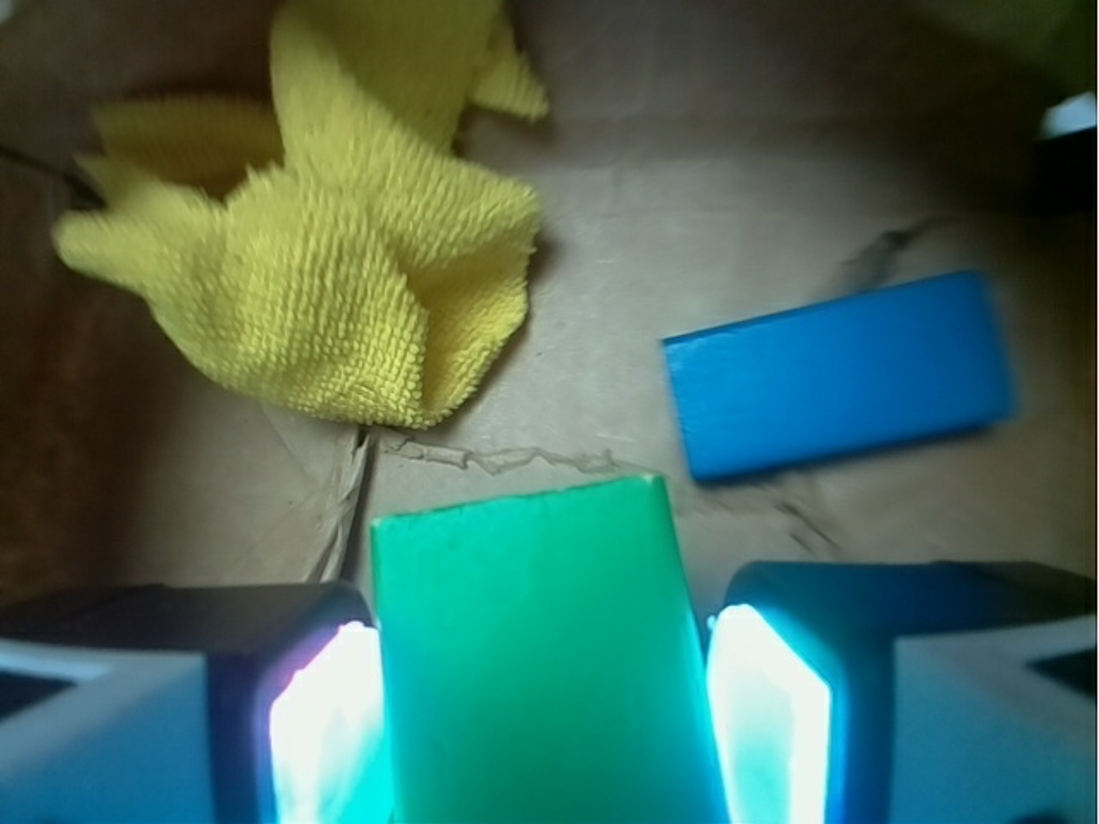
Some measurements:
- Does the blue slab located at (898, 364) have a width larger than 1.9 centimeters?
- yes
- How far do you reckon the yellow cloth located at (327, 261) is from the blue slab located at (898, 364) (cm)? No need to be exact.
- approximately 11 centimeters
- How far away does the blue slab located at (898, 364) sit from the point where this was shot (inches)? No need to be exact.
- approximately 4 inches
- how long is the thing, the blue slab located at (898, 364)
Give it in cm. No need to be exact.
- approximately 6 centimeters
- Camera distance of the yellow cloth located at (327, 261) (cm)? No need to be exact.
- approximately 11 centimeters
